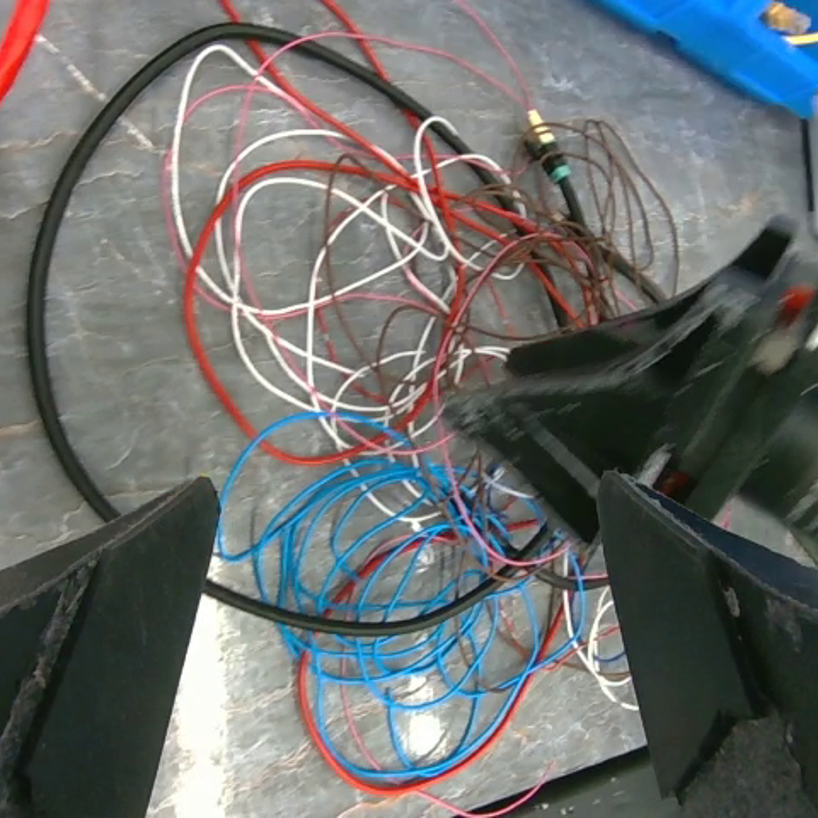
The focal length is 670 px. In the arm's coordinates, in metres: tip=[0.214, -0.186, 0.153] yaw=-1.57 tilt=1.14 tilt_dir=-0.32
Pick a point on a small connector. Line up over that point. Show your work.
Small connector: at (542, 145)
Where the gripper would land: (209, 506)
Offset right in the picture ~ 0.174 m
Offset up in the picture ~ 0.204 m
Picture right, in the arm's axes = (cos(yaw), sin(yaw)) = (cos(-1.57), sin(-1.57)) = (0.001, -1.000)
Picture up, in the arm's axes = (-sin(yaw), cos(yaw)) = (1.000, 0.001)
Move = offset right * picture right + offset up * picture up = 0.174 * (0.001, -1.000) + 0.204 * (1.000, 0.001) = (0.204, -0.174) m
Goal = tip + move = (0.214, -0.186) + (0.204, -0.174) = (0.418, -0.360) m
Distance to move = sqrt(0.204**2 + (-0.174)**2) = 0.268 m
Lined up to begin with (within 0.02 m)? 0.268 >= 0.02, so no
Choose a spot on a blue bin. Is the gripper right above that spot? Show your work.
Blue bin: at (723, 34)
Where the gripper would land: (209, 506)
Offset right in the picture ~ 0.308 m
Offset up in the picture ~ 0.312 m
Picture right, in the arm's axes = (cos(yaw), sin(yaw)) = (cos(-1.57), sin(-1.57)) = (0.001, -1.000)
Picture up, in the arm's axes = (-sin(yaw), cos(yaw)) = (1.000, 0.001)
Move = offset right * picture right + offset up * picture up = 0.308 * (0.001, -1.000) + 0.312 * (1.000, 0.001) = (0.312, -0.308) m
Goal = tip + move = (0.214, -0.186) + (0.312, -0.308) = (0.526, -0.494) m
Distance to move = sqrt(0.312**2 + (-0.308)**2) = 0.438 m
Lined up (within 0.02 m)? 0.438 >= 0.02, so no
